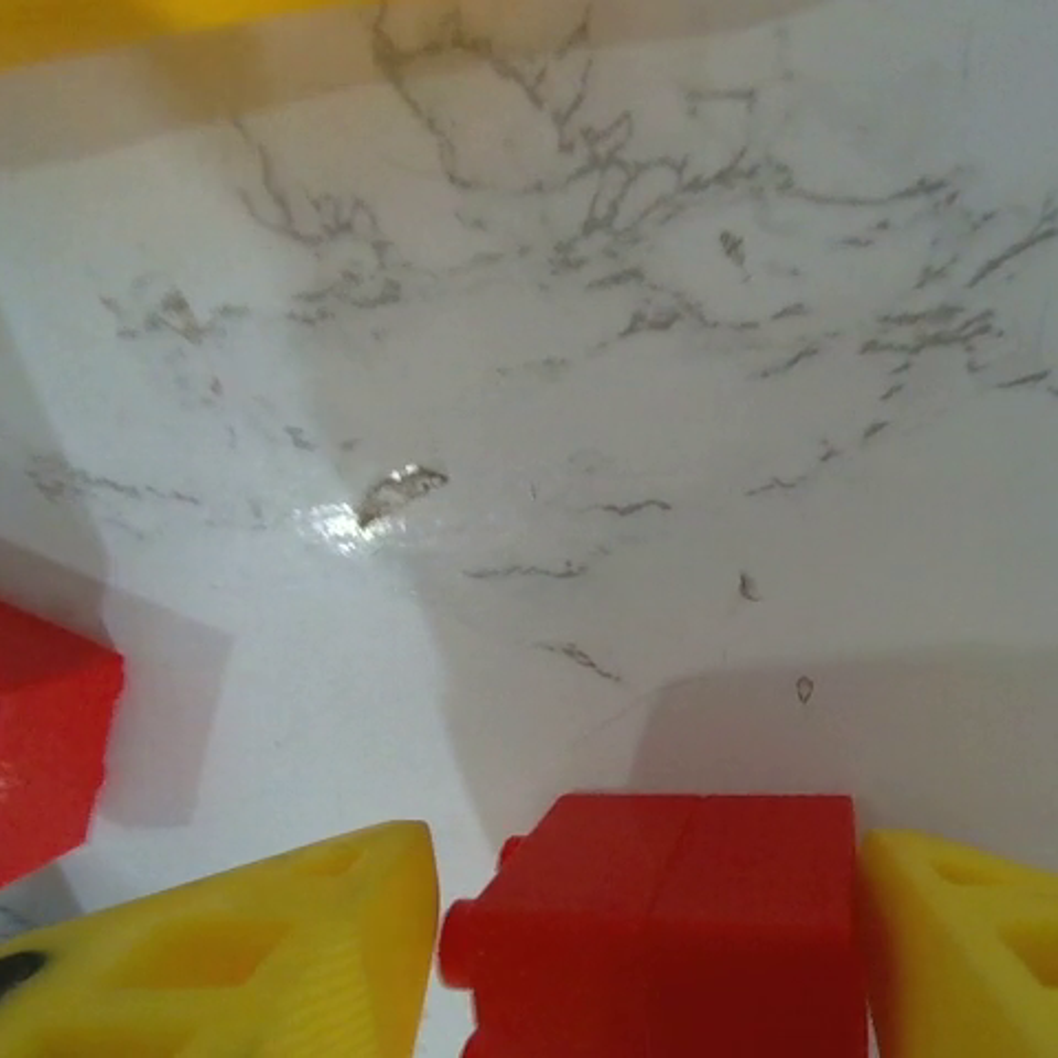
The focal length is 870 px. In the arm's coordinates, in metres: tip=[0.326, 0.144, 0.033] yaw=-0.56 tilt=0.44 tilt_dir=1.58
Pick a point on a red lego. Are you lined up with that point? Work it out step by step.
Red lego: at (655, 926)
Spot straight below the gripper: (648, 871)
Gap right in the image ≈ 0.004 m
Gap up in the image ≈ 0.000 m
Image right, in the arm's axes = (cos(yaw), sin(yaw)) = (cos(-0.56), sin(-0.56)) = (0.847, -0.531)
Image up, in the arm's axes = (-sin(yaw), cos(yaw)) = (0.531, 0.847)
Move = gap right × image right + gap up × image up = 0.004 × (0.847, -0.531) + 0.000 × (0.531, 0.847) = (0.003, -0.002) m
New position = tip + move = (0.326, 0.144) + (0.003, -0.002) = (0.329, 0.142) m
Distance to move = √(0.003² + (-0.002)²) = 0.004 m
Lined up (within 0.02 m)? 0.004 < 0.02, so yes
